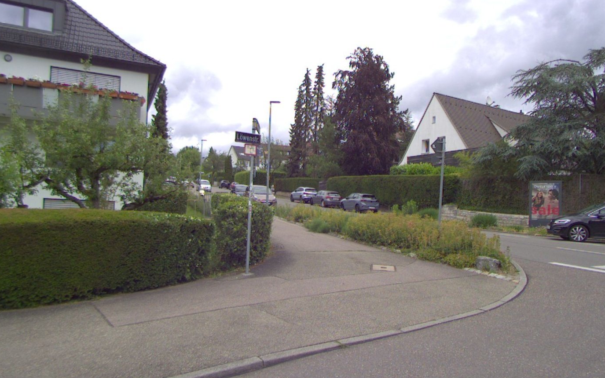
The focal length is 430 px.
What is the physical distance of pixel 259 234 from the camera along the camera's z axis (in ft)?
31.6

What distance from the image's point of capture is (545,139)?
2356 cm

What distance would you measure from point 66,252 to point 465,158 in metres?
27.1

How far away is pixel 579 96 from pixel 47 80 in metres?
26.9

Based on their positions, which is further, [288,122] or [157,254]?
[288,122]

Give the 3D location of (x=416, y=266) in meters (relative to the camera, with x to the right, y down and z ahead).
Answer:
(2.34, 1.54, 8.91)

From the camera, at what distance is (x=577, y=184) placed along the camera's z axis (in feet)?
80.1

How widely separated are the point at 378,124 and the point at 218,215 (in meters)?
49.0

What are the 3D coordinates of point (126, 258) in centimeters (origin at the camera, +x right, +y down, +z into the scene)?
(-273, 104, 664)

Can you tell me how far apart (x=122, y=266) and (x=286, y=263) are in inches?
130

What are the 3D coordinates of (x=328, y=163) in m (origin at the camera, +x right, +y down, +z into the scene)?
(3.24, -3.12, 55.00)

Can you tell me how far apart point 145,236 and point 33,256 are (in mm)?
1549

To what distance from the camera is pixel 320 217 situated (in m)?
17.3

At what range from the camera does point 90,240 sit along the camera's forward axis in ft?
20.5

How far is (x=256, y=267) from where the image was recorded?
8.28 m

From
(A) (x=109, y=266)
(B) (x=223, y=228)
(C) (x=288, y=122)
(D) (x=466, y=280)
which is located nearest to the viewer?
(A) (x=109, y=266)

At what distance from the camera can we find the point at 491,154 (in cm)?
2730

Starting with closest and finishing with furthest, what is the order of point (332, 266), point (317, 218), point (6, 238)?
point (6, 238), point (332, 266), point (317, 218)

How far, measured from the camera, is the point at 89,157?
9.34 meters

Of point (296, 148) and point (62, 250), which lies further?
point (296, 148)

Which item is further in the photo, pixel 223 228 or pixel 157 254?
pixel 223 228

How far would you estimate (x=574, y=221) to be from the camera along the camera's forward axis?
1691 cm

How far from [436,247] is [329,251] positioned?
2.67 m
